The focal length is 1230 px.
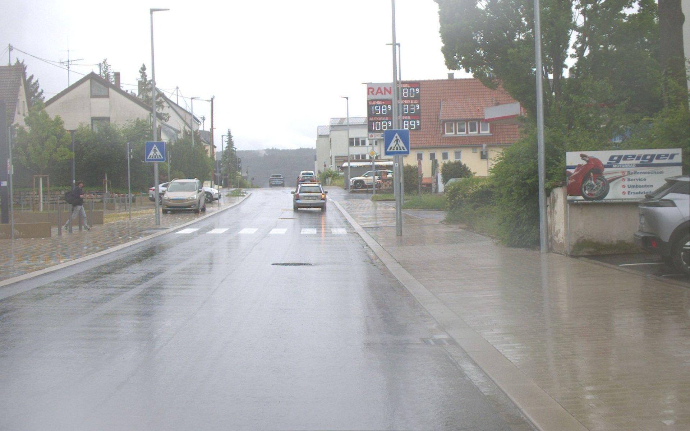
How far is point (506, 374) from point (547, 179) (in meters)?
16.4

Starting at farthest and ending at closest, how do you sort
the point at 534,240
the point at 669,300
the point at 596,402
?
the point at 534,240 → the point at 669,300 → the point at 596,402

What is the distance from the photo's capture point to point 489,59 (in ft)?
125

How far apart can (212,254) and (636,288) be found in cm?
2445

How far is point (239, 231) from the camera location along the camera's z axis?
46.1 meters

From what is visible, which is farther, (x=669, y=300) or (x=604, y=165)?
(x=604, y=165)

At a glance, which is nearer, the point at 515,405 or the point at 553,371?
the point at 515,405

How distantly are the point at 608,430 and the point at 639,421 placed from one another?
0.32m

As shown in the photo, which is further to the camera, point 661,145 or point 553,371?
point 661,145

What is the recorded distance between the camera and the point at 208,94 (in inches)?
1801

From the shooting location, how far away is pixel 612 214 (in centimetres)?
2391

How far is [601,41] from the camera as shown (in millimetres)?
37908

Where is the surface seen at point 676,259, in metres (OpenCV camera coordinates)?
(5.36, 0.77, 19.75)

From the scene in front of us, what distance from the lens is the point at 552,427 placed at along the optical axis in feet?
25.4

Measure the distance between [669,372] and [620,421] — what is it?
208 centimetres

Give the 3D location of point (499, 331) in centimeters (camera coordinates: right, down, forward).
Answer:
(168, 128, 1318)

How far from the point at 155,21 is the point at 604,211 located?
25.5 m

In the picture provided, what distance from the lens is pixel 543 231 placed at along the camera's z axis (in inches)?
1035

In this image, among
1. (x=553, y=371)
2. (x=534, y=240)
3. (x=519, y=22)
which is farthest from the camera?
(x=519, y=22)

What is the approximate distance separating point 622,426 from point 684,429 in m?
0.38

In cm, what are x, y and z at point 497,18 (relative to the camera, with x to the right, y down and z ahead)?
(460, -569, 3669)

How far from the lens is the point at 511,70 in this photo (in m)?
38.4

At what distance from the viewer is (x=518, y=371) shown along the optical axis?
10.2m
